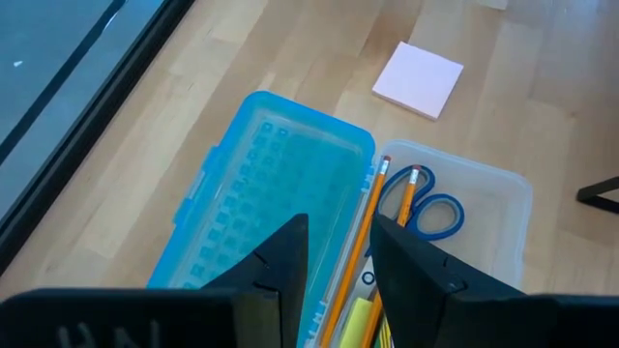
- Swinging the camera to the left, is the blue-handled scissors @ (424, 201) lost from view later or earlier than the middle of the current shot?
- Earlier
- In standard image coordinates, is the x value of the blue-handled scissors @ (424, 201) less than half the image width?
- No
